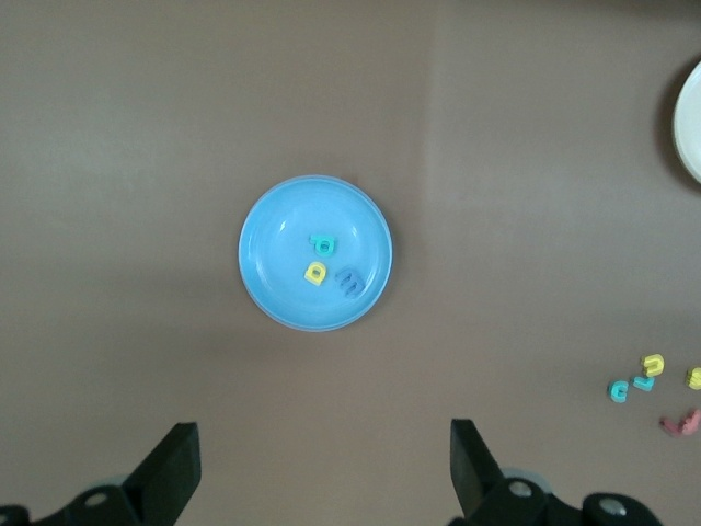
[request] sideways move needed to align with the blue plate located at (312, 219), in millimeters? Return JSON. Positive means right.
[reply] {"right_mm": -45}
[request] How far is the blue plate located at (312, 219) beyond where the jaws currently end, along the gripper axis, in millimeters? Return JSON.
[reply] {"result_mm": 405}
